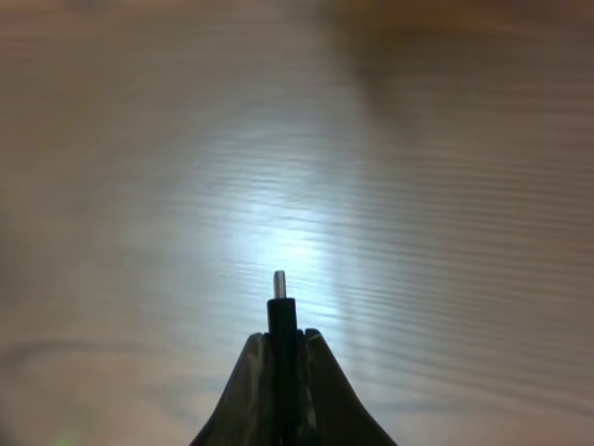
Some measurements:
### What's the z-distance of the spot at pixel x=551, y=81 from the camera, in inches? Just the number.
5.8

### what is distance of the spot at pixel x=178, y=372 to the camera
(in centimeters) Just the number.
23.7

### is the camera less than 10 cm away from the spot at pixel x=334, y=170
No.

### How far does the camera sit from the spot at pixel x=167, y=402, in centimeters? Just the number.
25.0

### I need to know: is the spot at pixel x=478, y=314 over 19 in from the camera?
No.

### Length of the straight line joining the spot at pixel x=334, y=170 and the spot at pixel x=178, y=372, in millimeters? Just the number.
156

